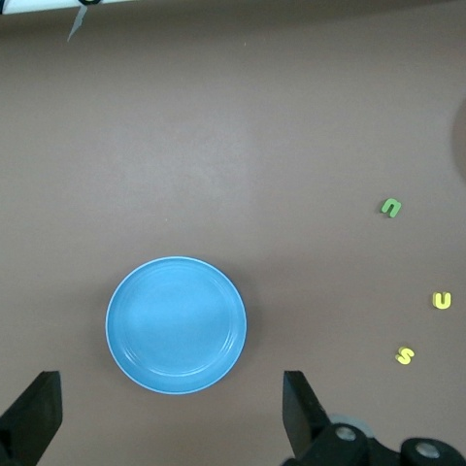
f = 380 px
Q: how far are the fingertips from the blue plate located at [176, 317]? 38.5 centimetres
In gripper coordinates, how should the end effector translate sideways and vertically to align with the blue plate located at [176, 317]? left 2.1 centimetres; down 8.8 centimetres
